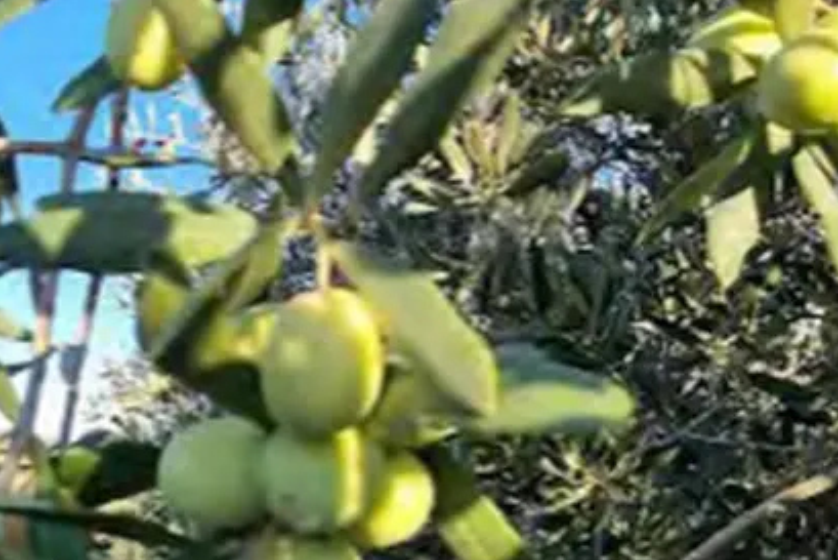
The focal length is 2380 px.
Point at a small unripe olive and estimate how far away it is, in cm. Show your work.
Pixel: (322, 364)
Edges: (306, 435), (339, 290)
Apparent size = sqrt((339 - 306)^2 + (435 - 290)^2) = 149 px
True size: about 2.3 cm
Distance = focal length * true size / apparent size = 2380 * 2.3 / 149 = 36.7 cm
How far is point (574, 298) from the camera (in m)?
1.011
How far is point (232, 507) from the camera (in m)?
0.375
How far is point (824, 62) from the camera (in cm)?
43.3
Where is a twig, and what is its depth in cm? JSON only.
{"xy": [781, 505], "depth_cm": 70.5}
